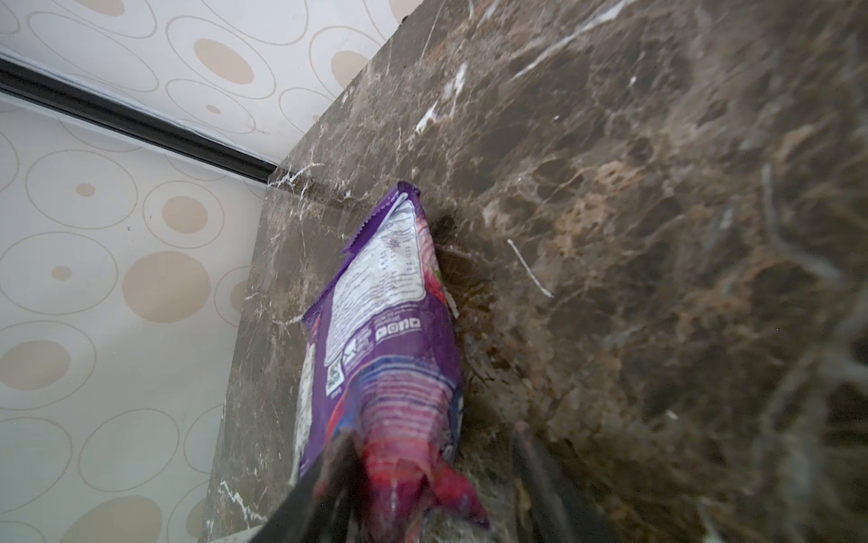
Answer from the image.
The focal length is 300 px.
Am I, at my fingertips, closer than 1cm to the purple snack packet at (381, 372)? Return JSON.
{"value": false}
